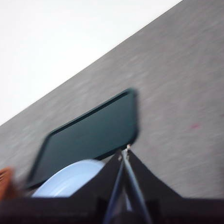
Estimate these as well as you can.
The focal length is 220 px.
how far is the tray @ <92, 133> away from the gripper tips
(A) 147 mm
(B) 309 mm
B
